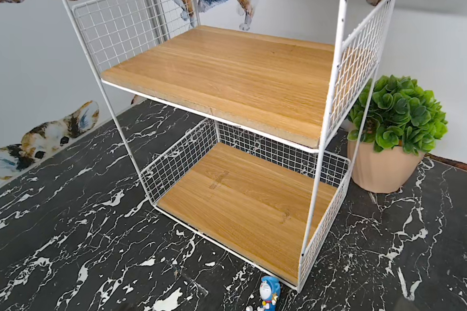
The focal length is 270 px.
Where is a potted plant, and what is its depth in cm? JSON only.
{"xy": [406, 122], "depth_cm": 38.3}
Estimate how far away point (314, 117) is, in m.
0.242
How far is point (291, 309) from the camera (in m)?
0.372
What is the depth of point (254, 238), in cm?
43.6
